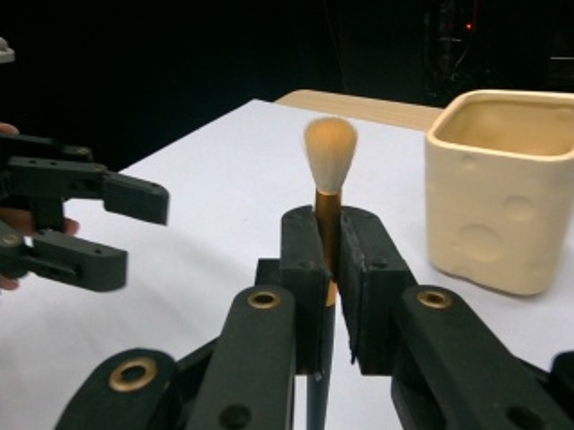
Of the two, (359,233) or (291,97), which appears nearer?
(359,233)

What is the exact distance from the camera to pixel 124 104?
47.53 inches

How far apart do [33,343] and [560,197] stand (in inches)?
15.35

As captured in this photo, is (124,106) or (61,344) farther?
(124,106)

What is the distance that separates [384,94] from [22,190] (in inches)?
65.36

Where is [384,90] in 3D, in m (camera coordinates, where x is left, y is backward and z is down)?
(-0.425, -1.682, -0.541)

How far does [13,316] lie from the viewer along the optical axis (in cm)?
35.5

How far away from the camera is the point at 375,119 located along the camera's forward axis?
557 millimetres

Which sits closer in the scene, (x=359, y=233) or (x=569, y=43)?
(x=359, y=233)

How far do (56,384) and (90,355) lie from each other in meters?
0.028

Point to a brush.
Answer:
[327,171]

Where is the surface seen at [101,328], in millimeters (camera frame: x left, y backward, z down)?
(151, -319, 93)

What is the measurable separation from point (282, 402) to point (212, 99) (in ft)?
4.914

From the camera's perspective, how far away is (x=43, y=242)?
0.168 m

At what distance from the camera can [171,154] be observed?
559 millimetres

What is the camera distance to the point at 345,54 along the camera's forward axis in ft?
5.360

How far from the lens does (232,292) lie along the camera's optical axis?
31.8 cm

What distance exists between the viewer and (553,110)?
0.240m
